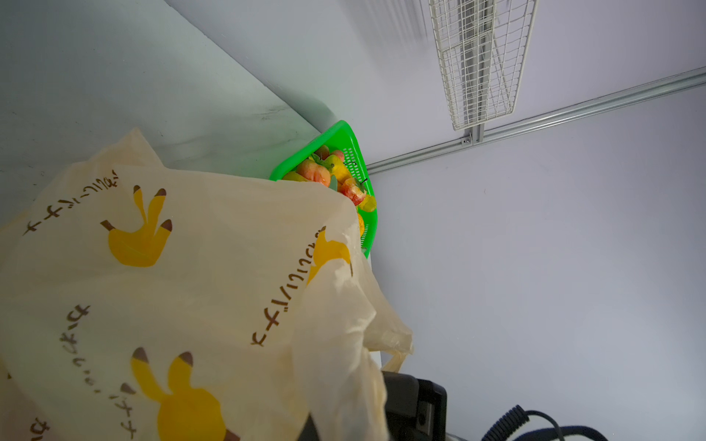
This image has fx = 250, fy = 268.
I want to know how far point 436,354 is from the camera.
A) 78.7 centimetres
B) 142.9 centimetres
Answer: A)
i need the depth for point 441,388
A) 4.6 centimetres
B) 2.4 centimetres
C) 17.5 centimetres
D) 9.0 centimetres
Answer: C)
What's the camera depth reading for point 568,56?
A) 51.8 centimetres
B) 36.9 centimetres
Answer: A)
